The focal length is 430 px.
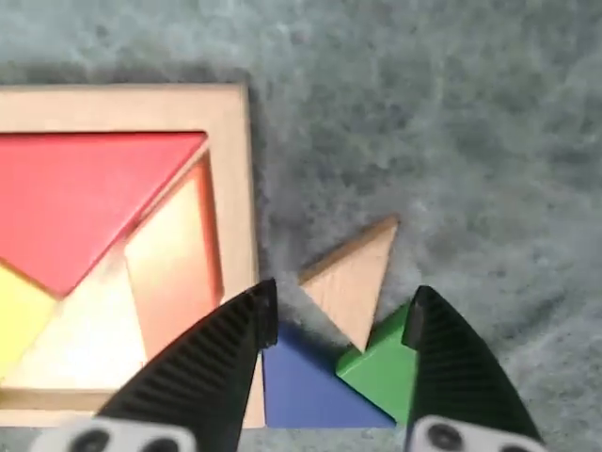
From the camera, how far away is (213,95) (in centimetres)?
10.2

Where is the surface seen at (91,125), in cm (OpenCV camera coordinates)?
(-5.1, -2.3, 10.6)

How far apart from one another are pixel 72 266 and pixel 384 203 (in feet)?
0.30

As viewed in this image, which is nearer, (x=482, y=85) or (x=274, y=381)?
(x=482, y=85)

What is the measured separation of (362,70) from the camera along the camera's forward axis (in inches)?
4.15

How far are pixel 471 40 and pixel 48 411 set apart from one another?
0.596 ft

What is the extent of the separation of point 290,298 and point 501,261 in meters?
0.07

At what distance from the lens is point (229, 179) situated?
11.2 centimetres

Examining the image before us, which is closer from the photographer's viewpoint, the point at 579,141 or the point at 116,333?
the point at 579,141

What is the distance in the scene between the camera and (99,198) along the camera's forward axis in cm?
11.5

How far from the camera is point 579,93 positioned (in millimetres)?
106

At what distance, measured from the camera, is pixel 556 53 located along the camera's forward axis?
0.10 metres

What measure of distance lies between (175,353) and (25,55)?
3.26 inches

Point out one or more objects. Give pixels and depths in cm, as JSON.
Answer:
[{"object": "plain wooden triangle", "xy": [353, 277], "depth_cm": 12.7}]

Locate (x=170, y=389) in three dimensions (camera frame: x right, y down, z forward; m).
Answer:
(-0.024, 0.033, 0.084)

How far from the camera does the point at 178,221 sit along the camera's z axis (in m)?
0.12

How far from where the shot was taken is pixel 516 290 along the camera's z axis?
13.5 cm

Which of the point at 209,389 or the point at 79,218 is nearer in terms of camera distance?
the point at 209,389
